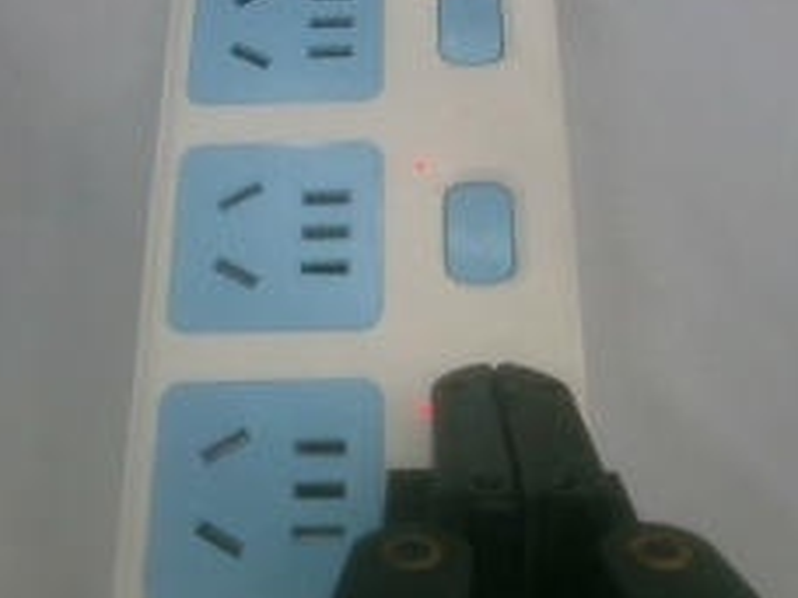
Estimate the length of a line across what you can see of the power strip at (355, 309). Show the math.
Physical size ~ 7.0 cm
Opposite edges: (140, 304), (580, 316)
Apparent size = sqrt((580 - 140)**2 + (316 - 304)**2) = 440 px
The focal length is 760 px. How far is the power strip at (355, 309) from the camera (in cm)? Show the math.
Distance = focal length * physical size / apparent size = 760 * 7.0 / 440 = 12.1 cm
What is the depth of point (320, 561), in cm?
10.9
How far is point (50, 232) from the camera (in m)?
0.157
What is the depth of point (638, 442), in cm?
14.3
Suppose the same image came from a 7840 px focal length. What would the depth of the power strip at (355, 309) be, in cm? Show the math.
Distance = focal length * physical size / apparent size = 7840 * 7.0 / 440 = 124.7 cm
